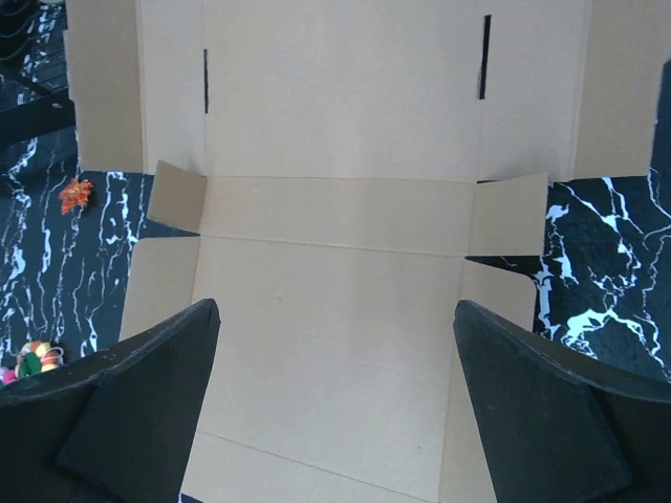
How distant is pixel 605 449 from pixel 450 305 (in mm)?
247

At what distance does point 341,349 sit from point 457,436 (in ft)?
0.355

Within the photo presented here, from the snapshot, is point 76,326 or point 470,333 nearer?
point 470,333

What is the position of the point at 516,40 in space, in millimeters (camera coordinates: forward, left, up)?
(313, -136, 166)

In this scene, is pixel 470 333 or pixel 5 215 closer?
pixel 470 333

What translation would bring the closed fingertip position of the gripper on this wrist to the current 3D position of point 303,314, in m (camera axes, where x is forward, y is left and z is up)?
(0.204, 0.029, -0.031)

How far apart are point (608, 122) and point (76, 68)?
429 millimetres

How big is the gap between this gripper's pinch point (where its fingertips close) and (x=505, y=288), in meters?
0.176

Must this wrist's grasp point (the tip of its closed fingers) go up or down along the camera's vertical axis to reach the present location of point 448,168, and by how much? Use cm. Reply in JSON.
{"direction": "up", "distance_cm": 8.8}

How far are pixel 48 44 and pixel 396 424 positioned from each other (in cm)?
63.0

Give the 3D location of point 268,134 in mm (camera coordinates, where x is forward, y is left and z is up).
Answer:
(389, 67, 115)

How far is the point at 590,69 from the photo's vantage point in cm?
29.2

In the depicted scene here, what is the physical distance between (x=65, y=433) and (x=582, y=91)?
349 mm

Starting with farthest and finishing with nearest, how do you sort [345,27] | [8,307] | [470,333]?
[8,307], [345,27], [470,333]

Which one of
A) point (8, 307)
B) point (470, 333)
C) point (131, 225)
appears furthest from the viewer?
point (8, 307)

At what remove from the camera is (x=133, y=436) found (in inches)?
3.48

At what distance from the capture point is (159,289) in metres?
0.400

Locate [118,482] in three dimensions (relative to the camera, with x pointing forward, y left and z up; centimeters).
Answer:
(8.2, 4.5, -4.6)

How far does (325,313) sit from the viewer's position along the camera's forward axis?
0.346 m

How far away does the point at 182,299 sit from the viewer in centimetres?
40.3

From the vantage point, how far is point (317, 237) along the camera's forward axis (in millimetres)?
357

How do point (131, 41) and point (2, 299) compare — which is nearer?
point (131, 41)

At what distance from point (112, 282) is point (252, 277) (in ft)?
0.586

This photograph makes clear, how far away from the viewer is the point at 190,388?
0.121 metres

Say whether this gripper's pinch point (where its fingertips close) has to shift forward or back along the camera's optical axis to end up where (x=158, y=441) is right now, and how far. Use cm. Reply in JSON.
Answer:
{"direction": "back", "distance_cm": 4.9}

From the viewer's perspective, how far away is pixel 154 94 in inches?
15.70

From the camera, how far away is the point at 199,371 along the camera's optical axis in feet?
0.422
